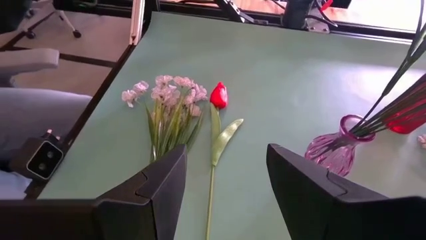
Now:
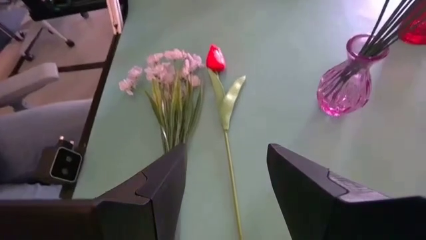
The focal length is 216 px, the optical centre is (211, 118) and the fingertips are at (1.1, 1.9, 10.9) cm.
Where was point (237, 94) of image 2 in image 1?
[232, 134]
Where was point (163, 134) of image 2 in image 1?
[153, 154]
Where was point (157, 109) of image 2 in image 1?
[153, 127]
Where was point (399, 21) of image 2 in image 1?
[388, 115]
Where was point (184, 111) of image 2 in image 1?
[178, 137]
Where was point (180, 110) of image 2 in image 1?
[174, 135]
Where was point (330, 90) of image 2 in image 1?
[318, 154]
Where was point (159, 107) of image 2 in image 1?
[155, 127]
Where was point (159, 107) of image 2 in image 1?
[156, 126]
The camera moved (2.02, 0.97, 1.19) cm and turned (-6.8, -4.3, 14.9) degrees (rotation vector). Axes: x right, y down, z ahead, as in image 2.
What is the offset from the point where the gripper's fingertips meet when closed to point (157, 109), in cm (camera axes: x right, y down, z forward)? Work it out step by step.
Match in image 1: (153, 127)
Lens distortion: small
With the camera's turn undone = (153, 127) rotated by (6.8, 4.3, -14.9) degrees = (171, 114)
Disparity in x = 171 - 157 = 14 px
Pixels from centre = 171 - 211 = -40 px
Depth = (focal length * move right - pixels from centre * move ahead) / disparity = (216 * 2.02 - (-40) * 1.19) / 14 = (436.32 - (-47.6)) / 14 = 483.92 / 14 = 34.6 cm
Right of the camera = (x - centre x) * depth / focal length = (157 - 211) * 34.6 / 216 = -8.7 cm
Down from the camera = (y - centre y) * depth / focal length = (109 - 118) * 34.6 / 216 = -1.4 cm
From the fingertips = (right, down, depth) - fingertips = (-8.7, -1.4, 34.6) - (1.1, 1.9, 10.9) = (-9.8, -3.3, 23.7) cm
Between the fingers? no
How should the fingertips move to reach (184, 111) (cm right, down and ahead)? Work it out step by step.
Match in image 1: (178, 137)
Lens distortion: small
With the camera's turn undone = (178, 137) rotated by (6.8, 4.3, -14.9) degrees = (197, 117)
Disparity in x = 197 - 184 = 13 px
Pixels from centre = 197 - 211 = -14 px
Depth = (focal length * move right - pixels from centre * move ahead) / disparity = (216 * 2.02 - (-14) * 1.19) / 13 = (436.32 - (-16.66)) / 13 = 452.98 / 13 = 34.8 cm
Right of the camera: about -4.5 cm
Down from the camera: about -1.2 cm
From the fingertips = (right, down, depth) - fingertips = (-4.5, -1.2, 34.8) - (1.1, 1.9, 10.9) = (-5.6, -3.1, 23.9) cm
Between the fingers? no
